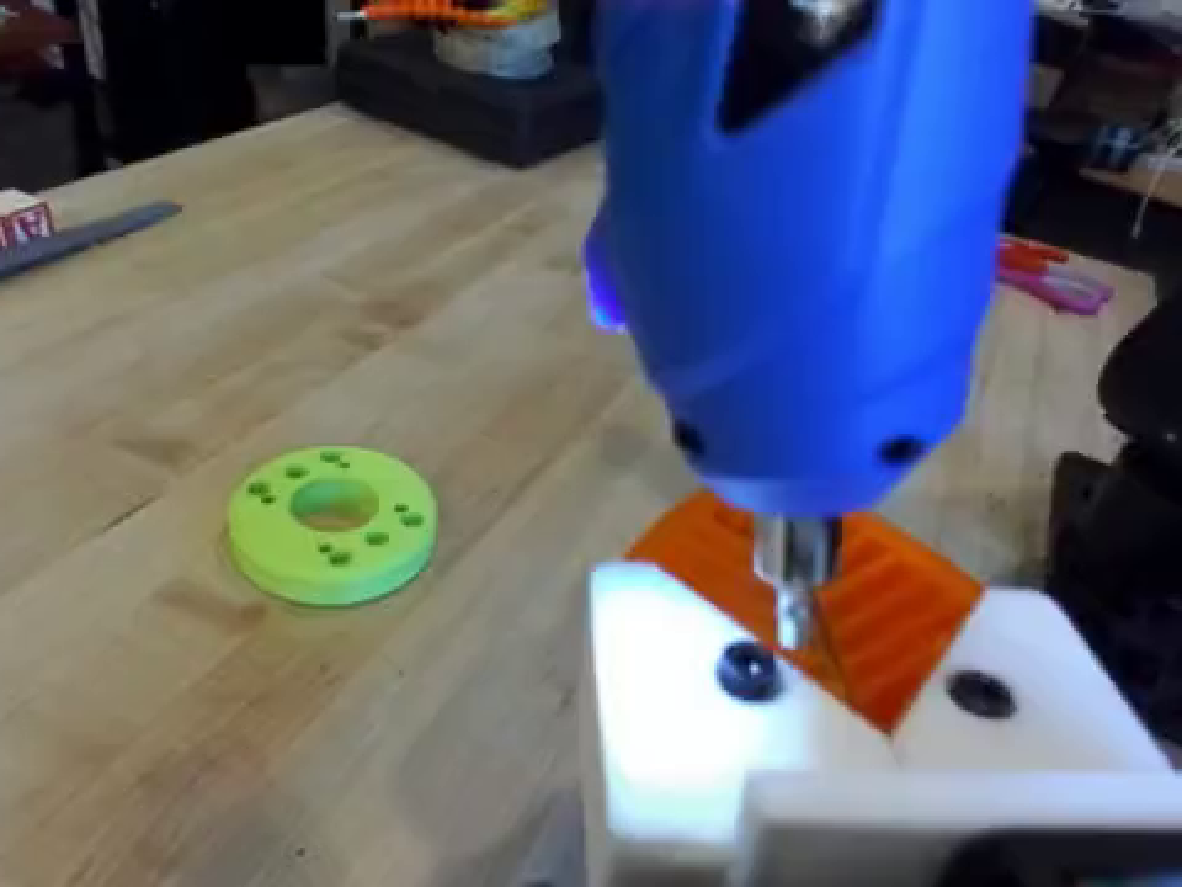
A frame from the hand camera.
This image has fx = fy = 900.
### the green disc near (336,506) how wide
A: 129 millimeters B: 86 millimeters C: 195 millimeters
B

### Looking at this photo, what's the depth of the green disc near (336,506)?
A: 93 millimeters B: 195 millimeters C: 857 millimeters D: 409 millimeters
D

